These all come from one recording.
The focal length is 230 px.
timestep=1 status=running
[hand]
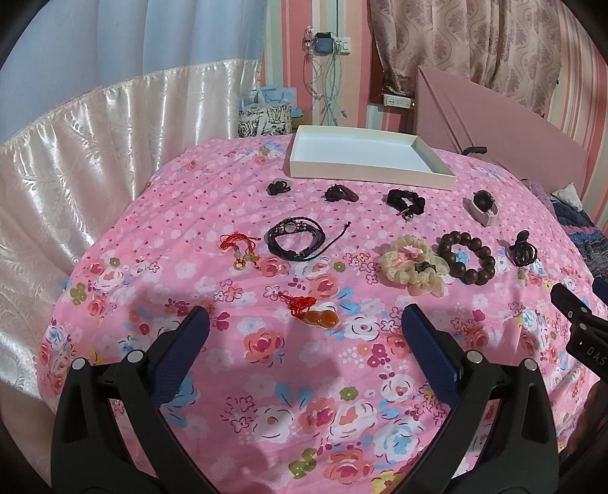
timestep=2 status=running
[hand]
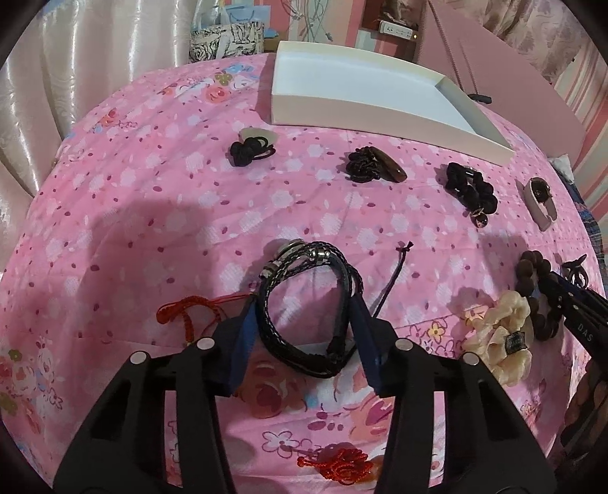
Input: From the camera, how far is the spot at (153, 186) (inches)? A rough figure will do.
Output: about 5 inches
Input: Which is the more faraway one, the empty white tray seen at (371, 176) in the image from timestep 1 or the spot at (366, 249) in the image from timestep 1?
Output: the empty white tray seen at (371, 176) in the image from timestep 1
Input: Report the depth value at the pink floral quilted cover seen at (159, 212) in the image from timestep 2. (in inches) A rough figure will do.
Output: about 5 inches
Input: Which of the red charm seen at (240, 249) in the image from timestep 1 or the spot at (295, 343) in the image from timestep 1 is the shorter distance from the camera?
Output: the spot at (295, 343) in the image from timestep 1
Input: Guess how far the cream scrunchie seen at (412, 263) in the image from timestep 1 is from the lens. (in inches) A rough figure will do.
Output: about 10 inches
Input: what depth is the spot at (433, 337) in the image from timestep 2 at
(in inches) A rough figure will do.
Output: about 5 inches
